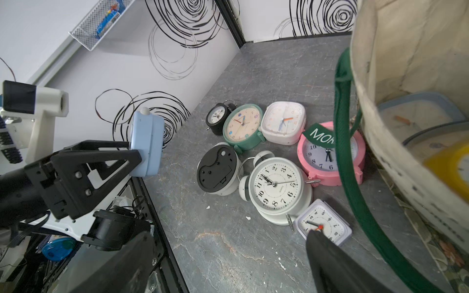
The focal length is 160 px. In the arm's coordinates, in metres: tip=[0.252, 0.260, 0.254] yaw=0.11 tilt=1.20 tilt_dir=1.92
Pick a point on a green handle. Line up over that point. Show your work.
Green handle: pixel (345, 165)
Going straight down, the gripper lands at: (310, 268)
Offset right in the image ≈ 0.085 m
Offset up in the image ≈ 0.086 m
Image right, in the arm's axes = (cos(yaw), sin(yaw)) = (cos(0.11), sin(0.11)) = (0.994, 0.110)
Image up, in the arm's axes = (-sin(yaw), cos(yaw)) = (-0.110, 0.994)
Move = offset right · image right + offset up · image up = 0.085 · (0.994, 0.110) + 0.086 · (-0.110, 0.994) = (0.075, 0.095) m
Target = tip + move = (0.252, 0.260) + (0.075, 0.095) = (0.327, 0.355) m
Distance to move = √(0.075² + 0.095²) = 0.121 m
Lined up to begin with (within 0.02 m)? 0.121 ≥ 0.02, so no
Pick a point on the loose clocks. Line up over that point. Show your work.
Loose clocks: pixel (276, 187)
Going straight down, the gripper lands at: (310, 268)
Offset right in the image ≈ -0.019 m
Offset up in the image ≈ 0.113 m
Image right, in the arm's axes = (cos(yaw), sin(yaw)) = (cos(0.11), sin(0.11)) = (0.994, 0.110)
Image up, in the arm's axes = (-sin(yaw), cos(yaw)) = (-0.110, 0.994)
Move = offset right · image right + offset up · image up = -0.019 · (0.994, 0.110) + 0.113 · (-0.110, 0.994) = (-0.031, 0.110) m
Target = tip + move = (0.252, 0.260) + (-0.031, 0.110) = (0.221, 0.370) m
Distance to move = √((-0.031)² + 0.110²) = 0.114 m
Lined up to begin with (within 0.02 m)? 0.114 ≥ 0.02, so no
